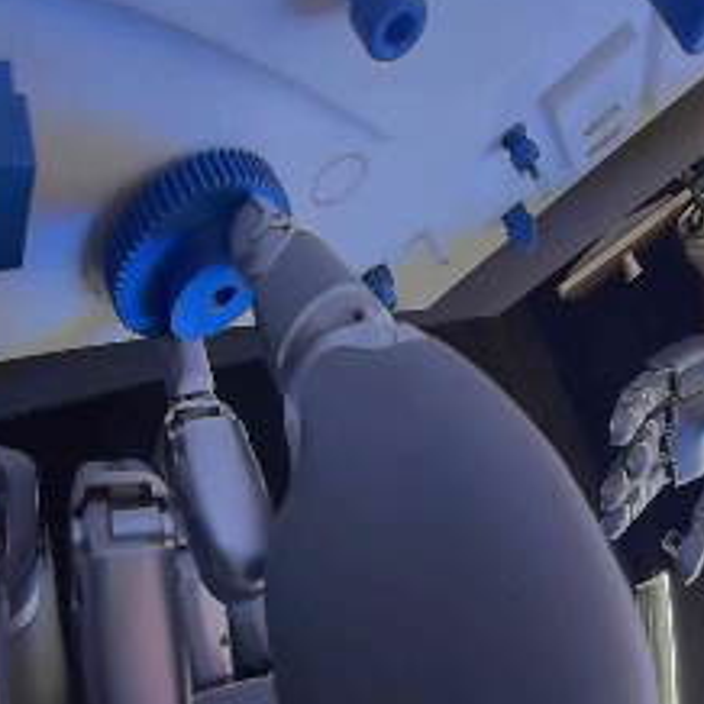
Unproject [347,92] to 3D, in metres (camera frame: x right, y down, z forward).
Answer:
(0.000, -0.056, 0.111)

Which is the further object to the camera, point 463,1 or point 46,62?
point 463,1

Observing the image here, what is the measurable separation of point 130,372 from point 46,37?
0.159 metres

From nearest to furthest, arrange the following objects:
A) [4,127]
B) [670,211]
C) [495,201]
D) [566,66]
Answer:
[4,127] < [566,66] < [495,201] < [670,211]

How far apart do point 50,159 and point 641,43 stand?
0.241 meters

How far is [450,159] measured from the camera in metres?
0.192

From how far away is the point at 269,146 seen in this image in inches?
4.89

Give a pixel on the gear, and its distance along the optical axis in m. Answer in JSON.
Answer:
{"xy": [192, 247], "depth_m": 0.114}

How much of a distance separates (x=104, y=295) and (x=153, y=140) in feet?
0.180

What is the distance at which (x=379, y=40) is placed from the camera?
75mm

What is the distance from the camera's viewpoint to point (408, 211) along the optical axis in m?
0.214

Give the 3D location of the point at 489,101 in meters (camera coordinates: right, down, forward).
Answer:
(0.057, -0.082, 0.166)

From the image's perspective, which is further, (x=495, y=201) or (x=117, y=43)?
(x=495, y=201)

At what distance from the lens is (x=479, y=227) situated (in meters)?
0.294

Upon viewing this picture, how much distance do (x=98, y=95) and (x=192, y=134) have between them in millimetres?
28

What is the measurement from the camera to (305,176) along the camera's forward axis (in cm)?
14.6

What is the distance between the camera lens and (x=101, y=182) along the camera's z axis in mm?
97

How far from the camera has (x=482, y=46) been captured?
0.122 metres
